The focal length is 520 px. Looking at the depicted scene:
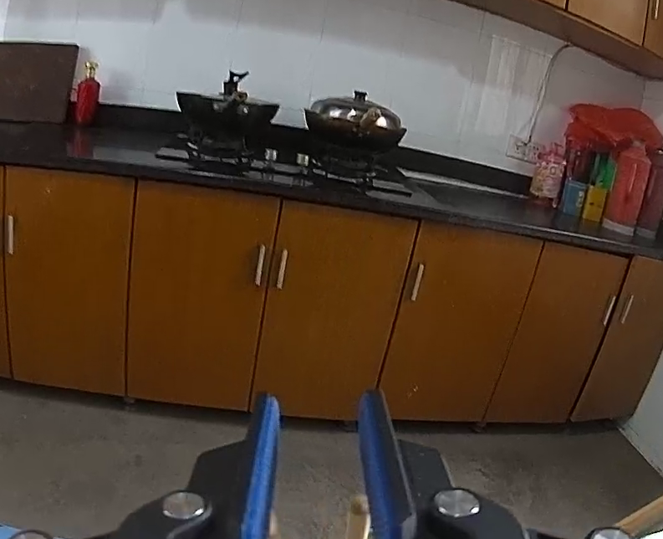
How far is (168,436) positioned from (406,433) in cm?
78.3

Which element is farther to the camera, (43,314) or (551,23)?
(551,23)

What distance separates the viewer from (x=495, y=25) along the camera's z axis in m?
1.783

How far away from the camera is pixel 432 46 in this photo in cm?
178.0

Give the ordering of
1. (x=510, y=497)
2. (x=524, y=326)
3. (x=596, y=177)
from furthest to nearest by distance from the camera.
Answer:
(x=596, y=177)
(x=524, y=326)
(x=510, y=497)

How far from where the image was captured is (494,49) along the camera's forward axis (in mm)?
1815

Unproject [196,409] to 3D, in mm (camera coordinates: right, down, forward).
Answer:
(-435, 450, 1570)

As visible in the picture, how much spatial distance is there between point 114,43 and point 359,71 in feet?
2.939

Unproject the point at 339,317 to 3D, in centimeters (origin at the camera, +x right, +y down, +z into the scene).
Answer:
(2.2, 13.6, 145.8)

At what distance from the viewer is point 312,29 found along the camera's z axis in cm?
169.9

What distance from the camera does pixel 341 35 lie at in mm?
1722

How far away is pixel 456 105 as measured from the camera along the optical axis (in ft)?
6.137

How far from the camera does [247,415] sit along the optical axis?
1591 millimetres

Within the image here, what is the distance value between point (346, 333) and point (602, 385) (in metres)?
1.045

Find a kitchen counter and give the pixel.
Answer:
(119, 148)

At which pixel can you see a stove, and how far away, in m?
(286, 156), 1.516 m

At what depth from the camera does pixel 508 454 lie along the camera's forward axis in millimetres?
1628

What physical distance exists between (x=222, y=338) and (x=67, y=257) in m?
0.496

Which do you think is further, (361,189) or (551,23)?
(551,23)
